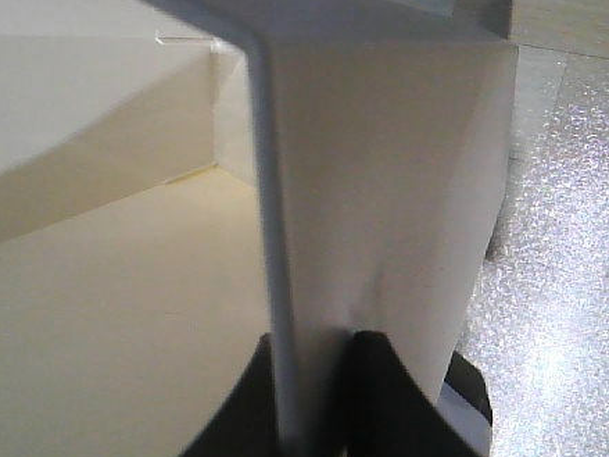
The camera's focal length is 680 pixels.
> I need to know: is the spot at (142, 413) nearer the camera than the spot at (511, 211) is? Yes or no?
yes
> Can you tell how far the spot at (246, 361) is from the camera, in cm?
34.6
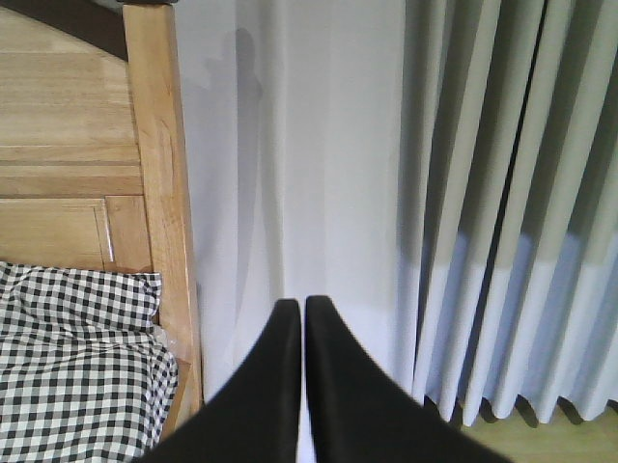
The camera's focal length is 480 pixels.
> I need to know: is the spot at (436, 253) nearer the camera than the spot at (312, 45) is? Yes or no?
no
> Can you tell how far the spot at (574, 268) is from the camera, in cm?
114.0
